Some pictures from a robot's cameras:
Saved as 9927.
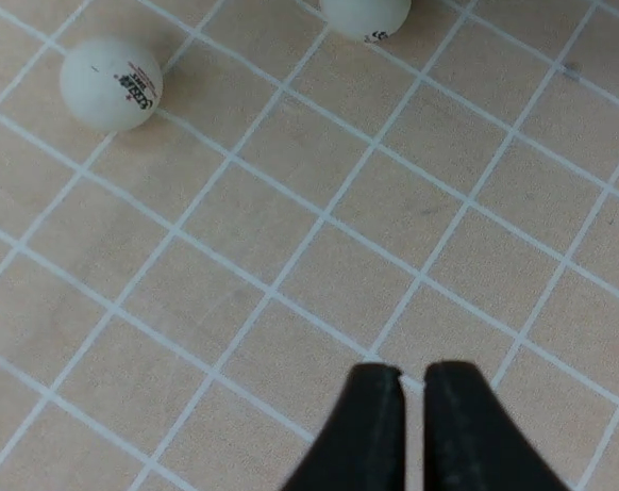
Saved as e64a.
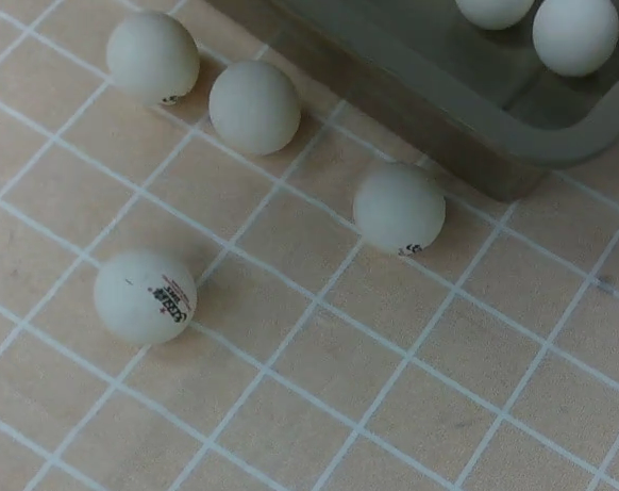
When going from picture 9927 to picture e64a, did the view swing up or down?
Up
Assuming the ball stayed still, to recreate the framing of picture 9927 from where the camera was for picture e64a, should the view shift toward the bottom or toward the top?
Toward the bottom
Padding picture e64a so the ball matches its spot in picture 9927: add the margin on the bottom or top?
Bottom
